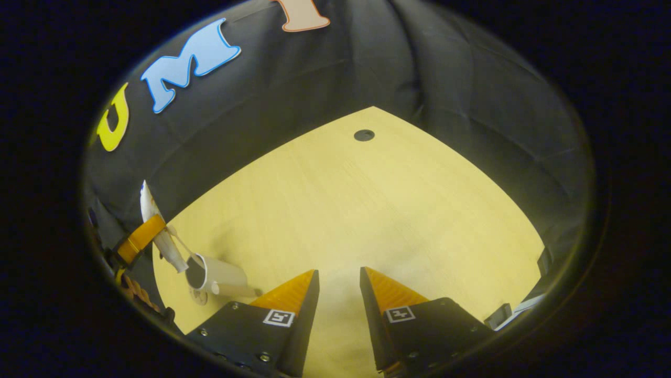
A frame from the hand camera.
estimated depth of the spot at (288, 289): 10.6 centimeters
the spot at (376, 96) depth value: 50.1 centimeters
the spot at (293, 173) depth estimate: 38.3 centimeters
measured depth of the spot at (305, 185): 35.3 centimeters
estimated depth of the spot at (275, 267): 26.3 centimeters
